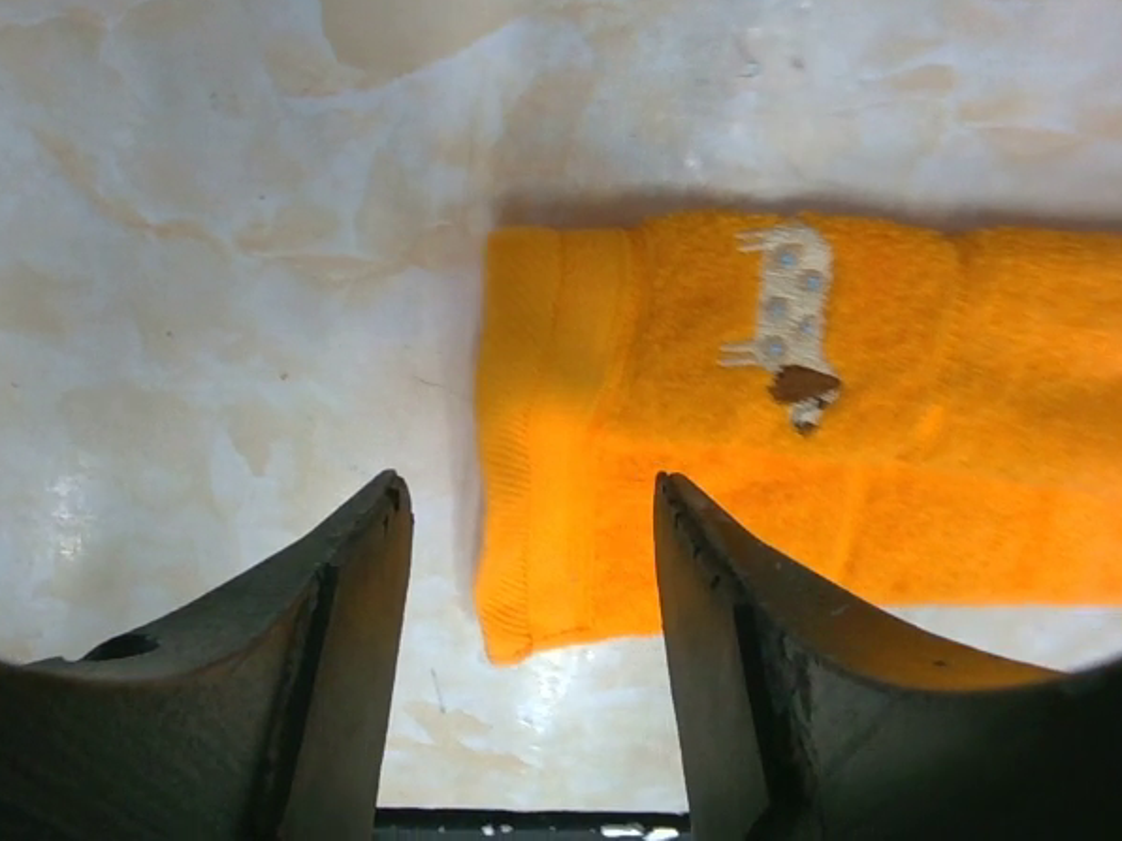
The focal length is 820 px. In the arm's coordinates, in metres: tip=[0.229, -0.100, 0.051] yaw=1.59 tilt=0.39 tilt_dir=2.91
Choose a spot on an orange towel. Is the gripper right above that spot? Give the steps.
Orange towel: at (1058, 456)
Going straight down, the gripper lands at: (517, 413)
Gap right in the image ≈ 0.125 m
Gap up in the image ≈ -0.012 m
Image right, in the arm's axes = (cos(yaw), sin(yaw)) = (cos(1.59), sin(1.59)) = (-0.019, 1.000)
Image up, in the arm's axes = (-sin(yaw), cos(yaw)) = (-1.000, -0.019)
Move = gap right · image right + gap up · image up = 0.125 · (-0.019, 1.000) + (-0.012) · (-1.000, -0.019) = (0.010, 0.125) m
Goal = tip + move = (0.229, -0.100) + (0.010, 0.125) = (0.239, 0.025) m
Length of the move = √(0.010² + 0.125²) = 0.125 m
Lined up (within 0.02 m)? 0.125 ≥ 0.02, so no
